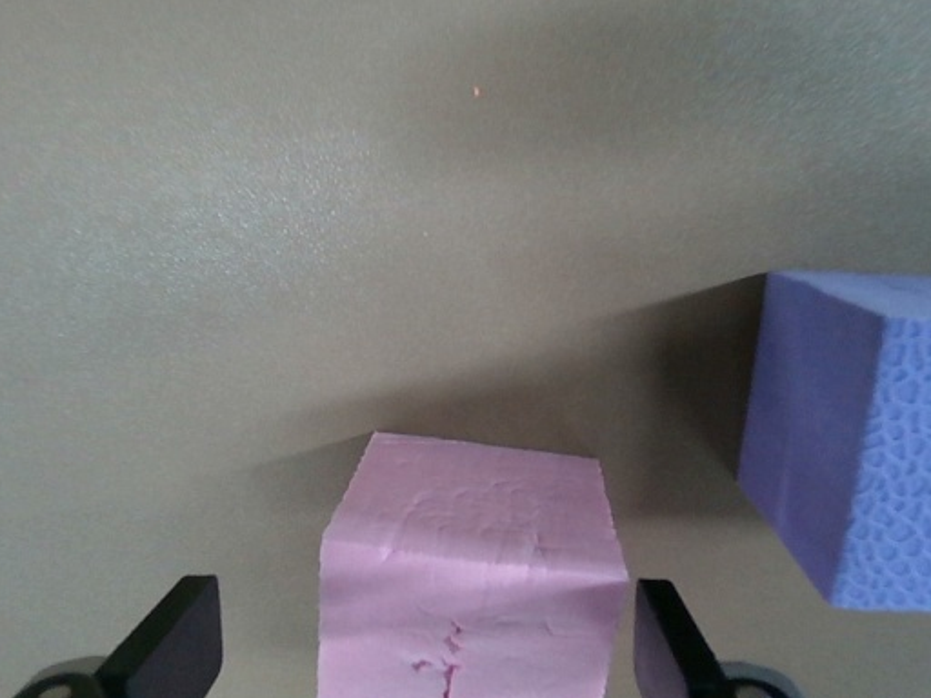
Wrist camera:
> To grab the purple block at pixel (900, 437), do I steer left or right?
right
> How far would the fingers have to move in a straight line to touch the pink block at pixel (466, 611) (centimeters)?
approx. 2.4 cm
